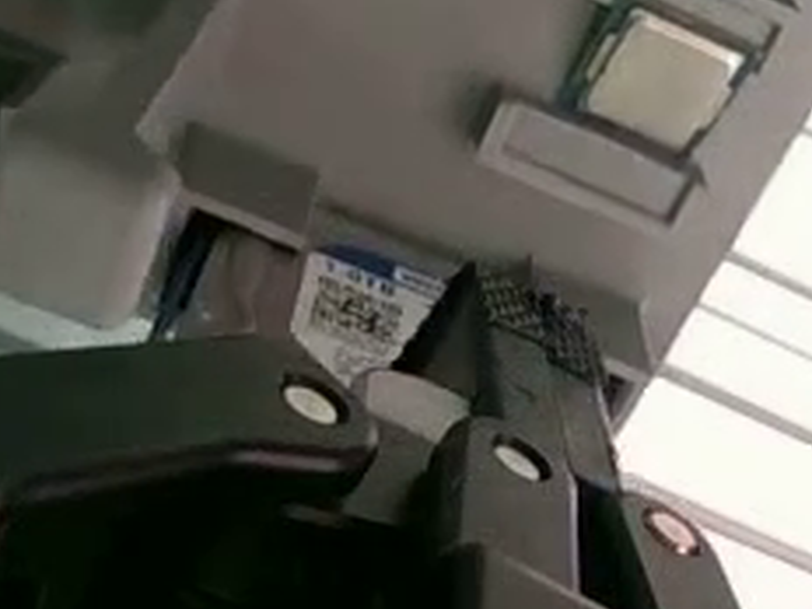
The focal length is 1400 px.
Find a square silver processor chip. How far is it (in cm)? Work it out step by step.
Pixel: (656, 78)
Edges: (597, 51), (721, 108)
Span in the image = sqrt((721 - 597)**2 + (108 - 51)**2) = 136 px
Actual span ~ 3.4 cm
Distance from the camera = focal length * actual span / span in the image = 1400 * 3.4 / 136 = 35.0 cm
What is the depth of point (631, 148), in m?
0.350
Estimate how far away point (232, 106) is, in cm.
35.7
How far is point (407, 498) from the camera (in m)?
0.117
